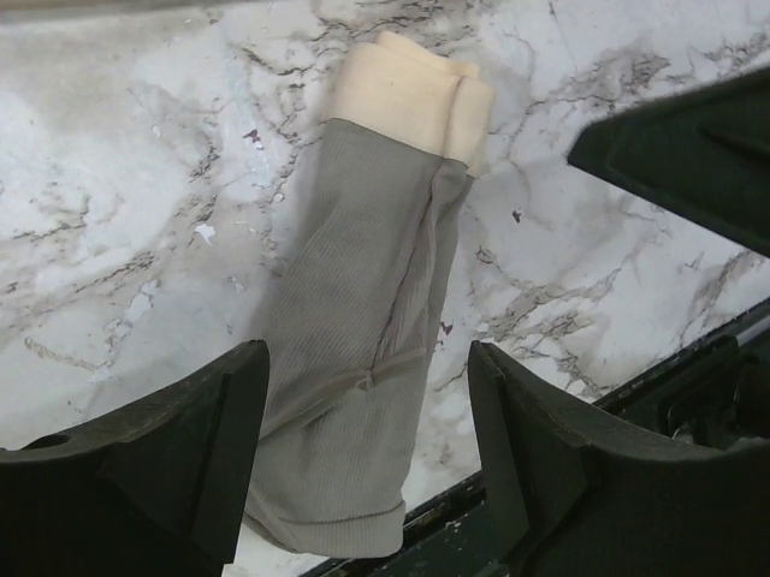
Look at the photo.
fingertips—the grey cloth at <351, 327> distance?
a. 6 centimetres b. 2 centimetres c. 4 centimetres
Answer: a
